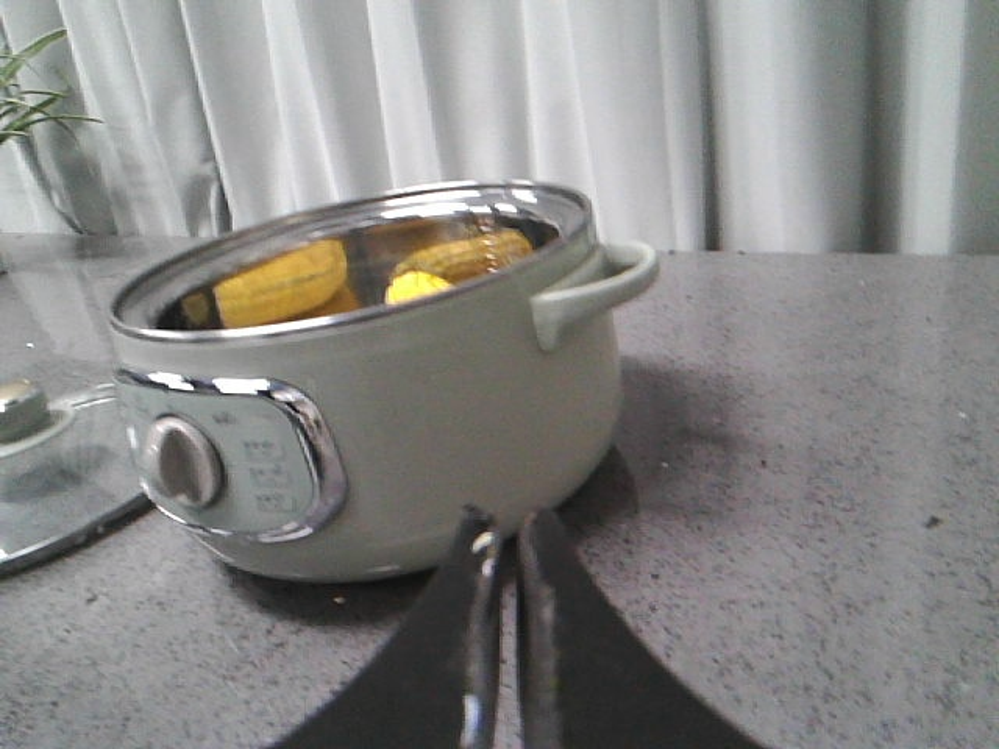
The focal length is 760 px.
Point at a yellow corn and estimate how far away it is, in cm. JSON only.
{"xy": [283, 281], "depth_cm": 46.1}
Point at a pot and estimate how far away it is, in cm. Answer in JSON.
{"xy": [392, 376], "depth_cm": 29.1}
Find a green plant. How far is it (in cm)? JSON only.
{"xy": [31, 94], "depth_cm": 120.3}
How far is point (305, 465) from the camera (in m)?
0.300
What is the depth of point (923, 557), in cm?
31.6
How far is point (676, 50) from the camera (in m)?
0.646
